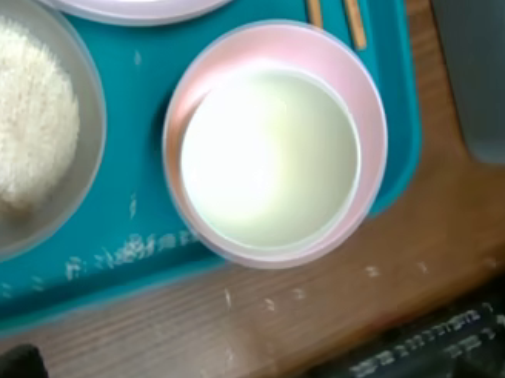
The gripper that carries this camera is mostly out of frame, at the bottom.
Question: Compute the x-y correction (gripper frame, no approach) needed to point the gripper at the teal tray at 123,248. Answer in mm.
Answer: left: 69 mm, down: 74 mm

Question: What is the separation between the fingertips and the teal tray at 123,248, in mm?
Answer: approx. 192 mm

